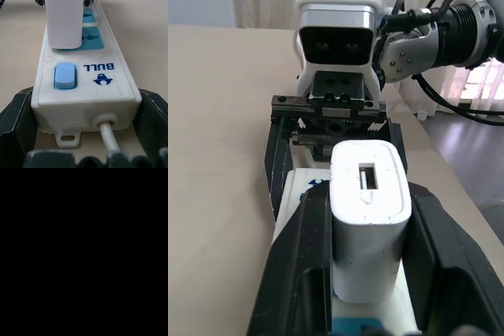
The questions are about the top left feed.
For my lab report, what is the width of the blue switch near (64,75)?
1.1 centimetres
